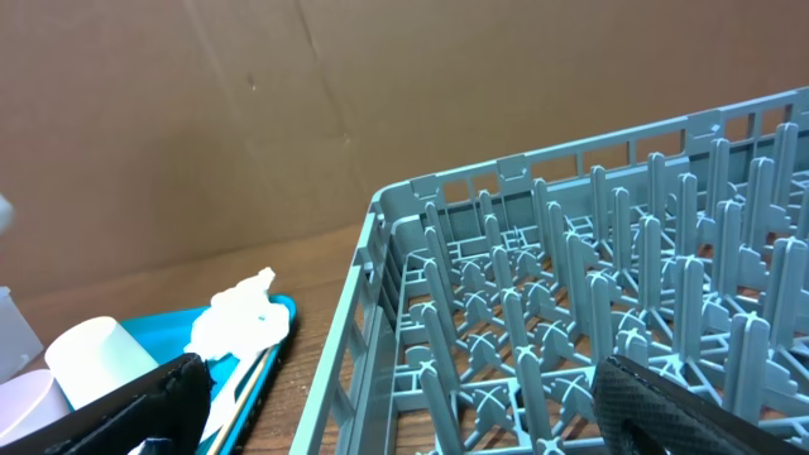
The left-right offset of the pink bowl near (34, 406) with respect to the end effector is 0.317 m to the left.
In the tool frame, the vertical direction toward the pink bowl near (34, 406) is down.
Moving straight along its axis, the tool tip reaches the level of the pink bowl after 0.180 m.
